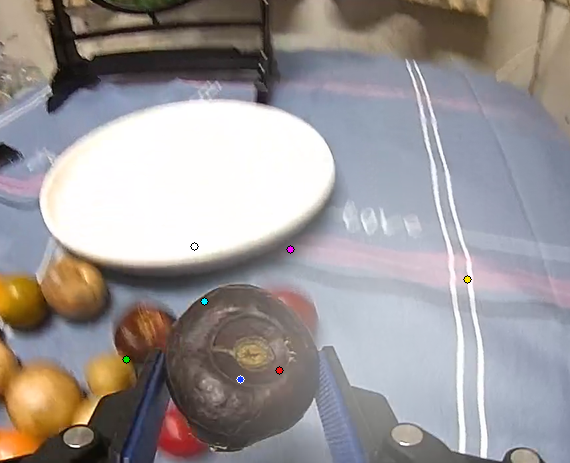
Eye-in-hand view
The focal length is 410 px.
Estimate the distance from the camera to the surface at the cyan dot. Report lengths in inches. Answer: 4.5 inches.
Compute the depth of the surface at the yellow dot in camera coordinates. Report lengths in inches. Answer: 10.6 inches.
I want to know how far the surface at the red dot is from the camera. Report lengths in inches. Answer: 4.0 inches.
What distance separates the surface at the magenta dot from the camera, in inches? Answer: 11.8 inches.
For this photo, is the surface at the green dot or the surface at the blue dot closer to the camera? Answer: The surface at the blue dot.
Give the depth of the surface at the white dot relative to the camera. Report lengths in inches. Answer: 11.6 inches.
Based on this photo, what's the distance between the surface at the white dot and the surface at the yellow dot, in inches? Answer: 7.9 inches.
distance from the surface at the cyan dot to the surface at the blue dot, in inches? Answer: 1.1 inches.
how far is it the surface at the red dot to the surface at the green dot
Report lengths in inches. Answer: 5.5 inches.
